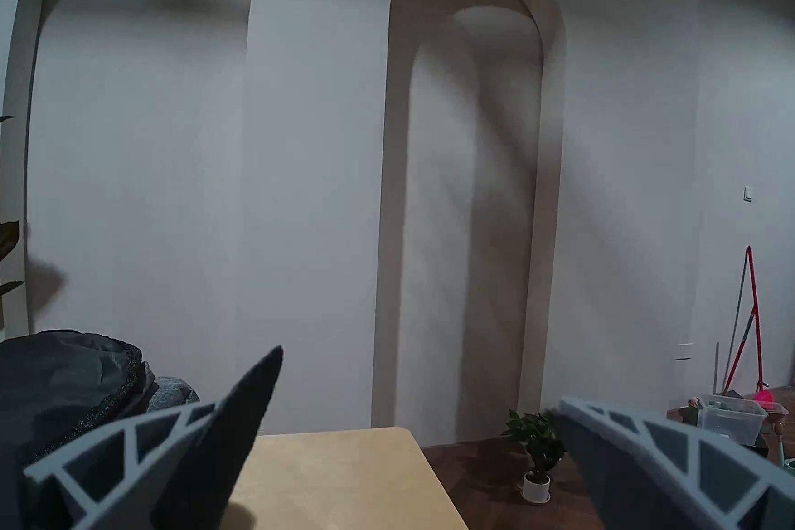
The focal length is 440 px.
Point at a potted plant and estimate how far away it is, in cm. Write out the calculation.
Pixel: (535, 431)
Opposite edges: (524, 414), (549, 491)
Apparent span = sqrt((549 - 524)^2 + (491 - 414)^2) = 81 px
Actual span: about 31.1 cm
Distance from the camera = focal length * actual span / apparent span = 440 * 31.1 / 81 = 168.9 cm
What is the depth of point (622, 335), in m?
2.071
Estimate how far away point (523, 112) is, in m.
1.967
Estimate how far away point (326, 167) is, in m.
1.547
